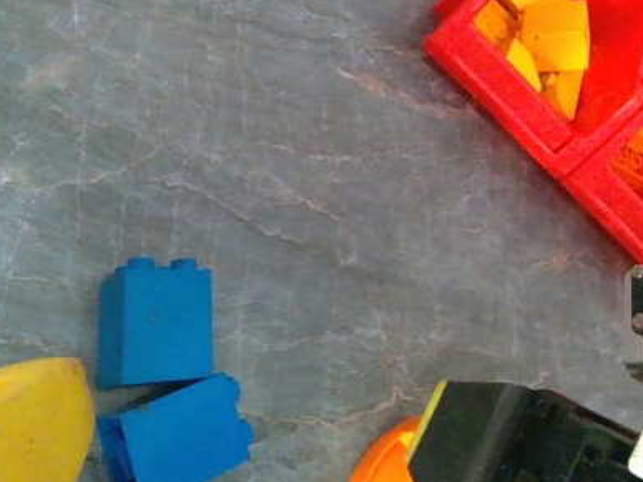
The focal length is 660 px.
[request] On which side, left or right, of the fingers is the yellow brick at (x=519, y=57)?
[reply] right
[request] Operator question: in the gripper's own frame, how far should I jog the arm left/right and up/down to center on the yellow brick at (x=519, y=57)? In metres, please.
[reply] right: 0.068; down: 0.054
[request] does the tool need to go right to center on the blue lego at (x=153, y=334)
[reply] No.
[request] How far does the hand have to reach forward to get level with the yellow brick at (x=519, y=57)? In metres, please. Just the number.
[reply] 0.317
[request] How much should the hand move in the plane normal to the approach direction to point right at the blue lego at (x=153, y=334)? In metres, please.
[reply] left: 0.087; down: 0.084
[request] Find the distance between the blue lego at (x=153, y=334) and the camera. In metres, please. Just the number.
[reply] 0.224
